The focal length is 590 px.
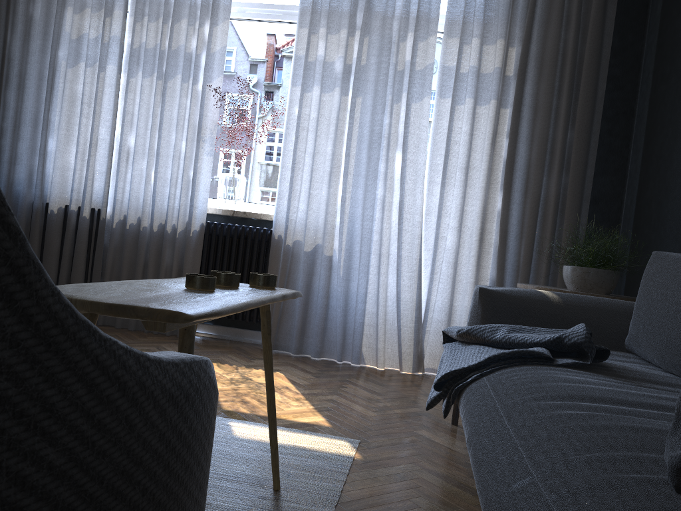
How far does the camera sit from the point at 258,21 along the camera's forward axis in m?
4.03

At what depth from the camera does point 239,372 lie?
2.94m

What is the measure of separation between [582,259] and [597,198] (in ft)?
3.14

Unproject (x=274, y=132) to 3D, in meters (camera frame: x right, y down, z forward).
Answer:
(-0.45, -0.90, 4.01)

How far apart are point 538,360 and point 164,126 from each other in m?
2.86

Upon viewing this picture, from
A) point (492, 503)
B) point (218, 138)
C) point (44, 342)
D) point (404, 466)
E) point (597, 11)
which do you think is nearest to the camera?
point (44, 342)

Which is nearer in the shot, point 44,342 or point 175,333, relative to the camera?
point 44,342

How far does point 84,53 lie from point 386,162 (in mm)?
2121

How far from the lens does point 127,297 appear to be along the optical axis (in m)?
0.96

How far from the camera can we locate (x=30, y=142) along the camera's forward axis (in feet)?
12.6

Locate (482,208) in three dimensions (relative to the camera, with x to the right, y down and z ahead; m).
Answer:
(0.83, -0.33, 3.44)

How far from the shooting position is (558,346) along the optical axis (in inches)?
66.4

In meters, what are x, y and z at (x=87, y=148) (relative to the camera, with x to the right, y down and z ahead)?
(-1.65, -0.76, 3.85)

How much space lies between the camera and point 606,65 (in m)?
3.35

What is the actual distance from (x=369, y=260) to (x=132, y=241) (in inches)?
59.6

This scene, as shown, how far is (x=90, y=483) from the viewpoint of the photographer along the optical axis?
32 cm

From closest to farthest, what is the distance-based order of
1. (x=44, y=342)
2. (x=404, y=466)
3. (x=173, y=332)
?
(x=44, y=342), (x=404, y=466), (x=173, y=332)

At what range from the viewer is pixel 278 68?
4.01m

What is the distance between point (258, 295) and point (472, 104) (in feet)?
8.44

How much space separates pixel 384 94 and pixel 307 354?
1.62 m

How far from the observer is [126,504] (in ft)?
1.15

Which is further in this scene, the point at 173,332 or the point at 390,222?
the point at 173,332
